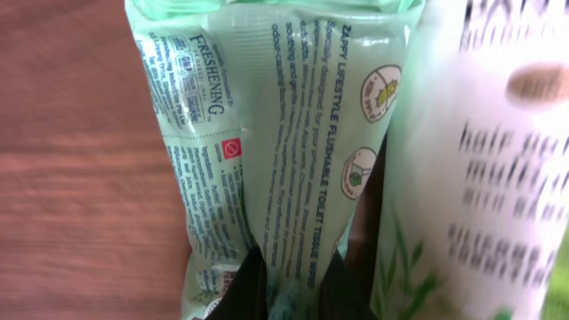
**Estimate how far from the lens the point at 197,158 is. Roughly is fine.**
9 centimetres

**Distance of the point at 540,93 from the lens? Roughly is fine.**
6 centimetres

**the depth at the point at 218,200? Roughly is fine.**
9 centimetres

**Is the point at 86,260 more in the foreground than the point at 142,84? (Y/N)**
N

**Tell me the distance between the camera and the point at 136,156. Roughly is fine.**
11 centimetres

**Tell me if the point at 446,121 is nearer to the camera than 8 centimetres. (Y/N)**
Y

